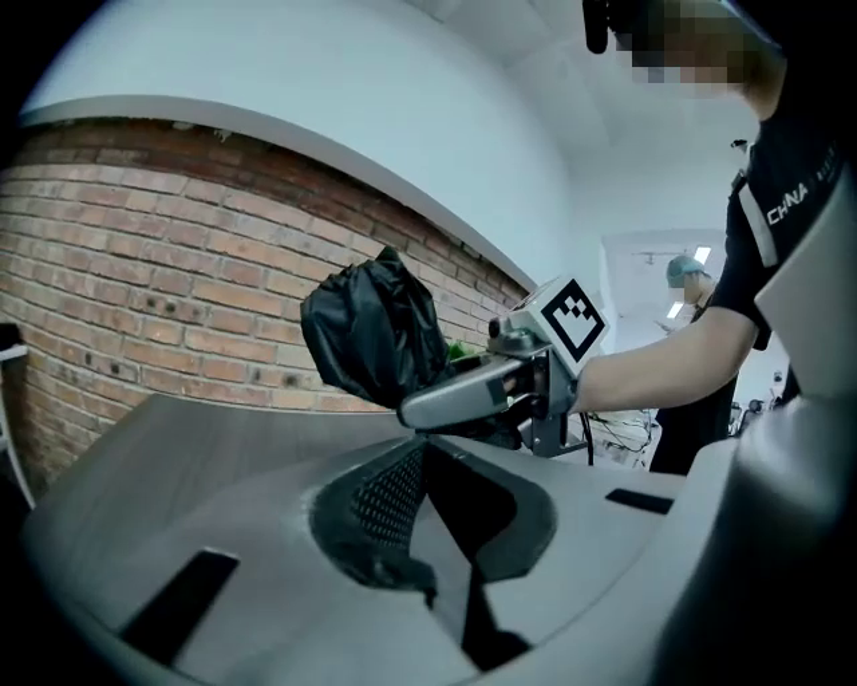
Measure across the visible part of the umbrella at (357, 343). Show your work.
Actual size ~ 10.2 cm
Edge pixels: (316, 365), (434, 305)
Apparent size = sqrt((434 - 316)**2 + (365 - 305)**2) = 132 px
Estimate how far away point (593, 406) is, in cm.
17.1
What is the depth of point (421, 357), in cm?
14.6
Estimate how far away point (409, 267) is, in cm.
66.6
